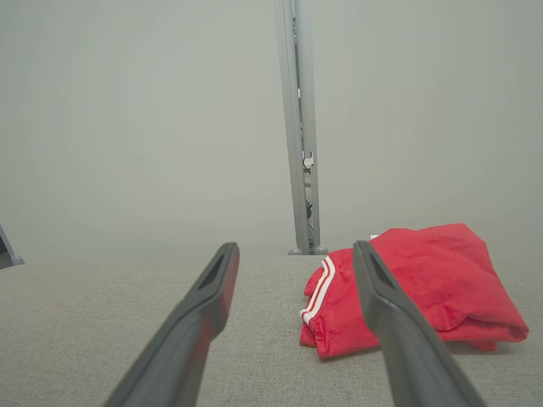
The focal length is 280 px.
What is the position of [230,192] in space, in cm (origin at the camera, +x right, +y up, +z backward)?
(-11.1, 2.8, -78.4)

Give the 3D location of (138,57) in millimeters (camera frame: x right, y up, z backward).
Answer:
(-314, 345, -716)

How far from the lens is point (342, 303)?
290mm

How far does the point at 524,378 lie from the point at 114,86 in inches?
36.41

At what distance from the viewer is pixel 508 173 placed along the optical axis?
2.085 feet

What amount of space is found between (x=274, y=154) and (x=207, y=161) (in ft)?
0.596

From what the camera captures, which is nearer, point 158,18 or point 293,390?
point 293,390

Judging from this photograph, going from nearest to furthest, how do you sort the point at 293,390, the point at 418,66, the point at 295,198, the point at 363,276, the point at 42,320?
the point at 363,276
the point at 293,390
the point at 42,320
the point at 418,66
the point at 295,198

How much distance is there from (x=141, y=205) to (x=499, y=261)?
2.803 feet

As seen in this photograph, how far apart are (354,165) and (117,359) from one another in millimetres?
615

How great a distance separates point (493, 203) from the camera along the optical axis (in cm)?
66.3

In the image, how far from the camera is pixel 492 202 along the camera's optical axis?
0.663 m

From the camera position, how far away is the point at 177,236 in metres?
0.855

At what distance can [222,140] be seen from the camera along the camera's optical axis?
744 millimetres

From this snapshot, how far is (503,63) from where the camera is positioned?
58.0 cm

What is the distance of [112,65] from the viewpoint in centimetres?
73.4

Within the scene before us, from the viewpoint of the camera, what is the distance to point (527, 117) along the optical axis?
23.47 inches

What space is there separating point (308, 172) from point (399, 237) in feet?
1.366

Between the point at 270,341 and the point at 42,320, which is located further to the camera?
the point at 42,320

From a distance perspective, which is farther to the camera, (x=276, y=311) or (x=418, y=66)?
(x=418, y=66)

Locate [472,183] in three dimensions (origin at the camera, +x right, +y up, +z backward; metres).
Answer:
(0.491, 0.049, -0.661)

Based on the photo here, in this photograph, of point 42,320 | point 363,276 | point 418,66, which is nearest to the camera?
point 363,276

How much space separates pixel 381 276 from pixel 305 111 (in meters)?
0.654
